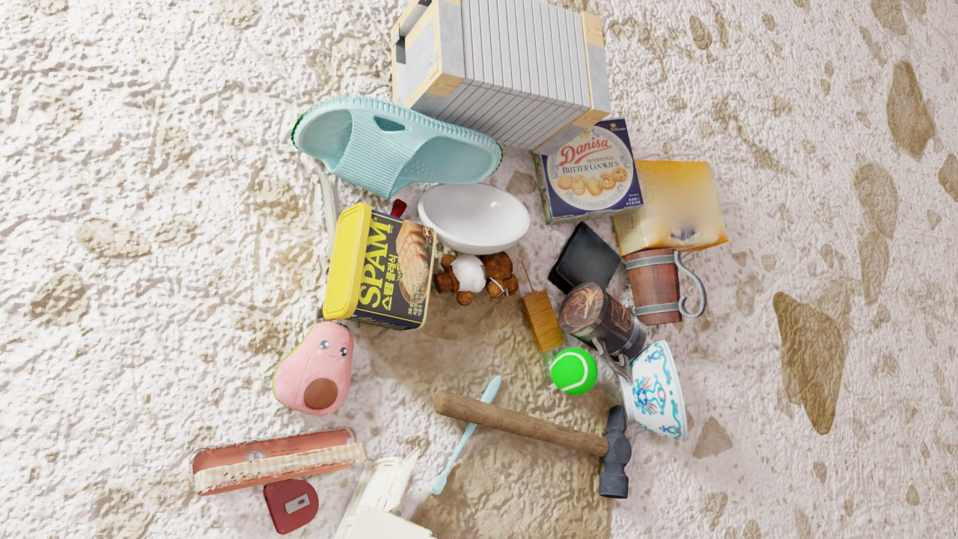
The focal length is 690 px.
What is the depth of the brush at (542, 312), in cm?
98.0
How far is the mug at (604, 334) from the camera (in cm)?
97.6
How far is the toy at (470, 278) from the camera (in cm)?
91.8
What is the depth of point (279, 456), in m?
0.715
